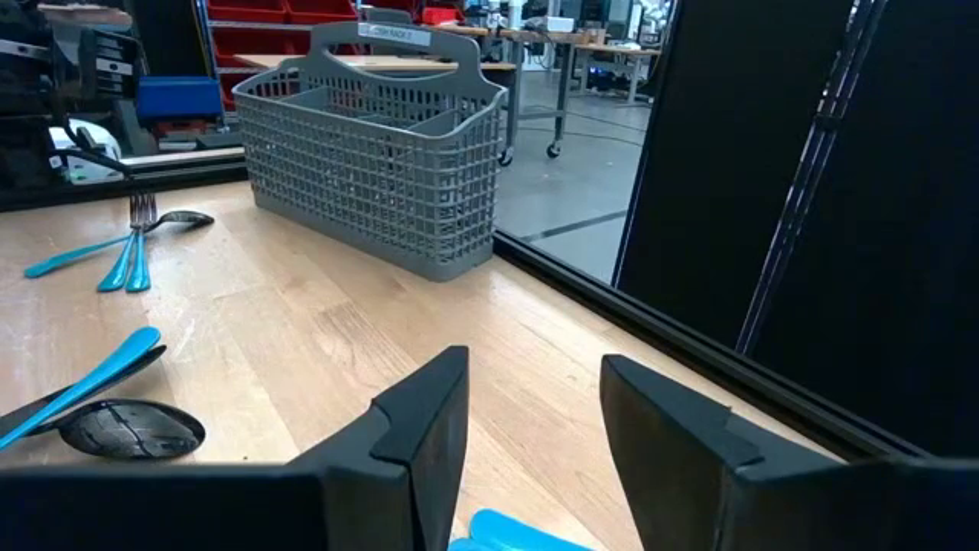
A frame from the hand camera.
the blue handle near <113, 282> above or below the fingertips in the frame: above
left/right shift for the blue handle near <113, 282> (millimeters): 328 to the left
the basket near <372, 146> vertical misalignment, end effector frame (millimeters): 11 up
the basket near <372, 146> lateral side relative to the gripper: left
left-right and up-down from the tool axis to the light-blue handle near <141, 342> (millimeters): 232 to the left and 92 down
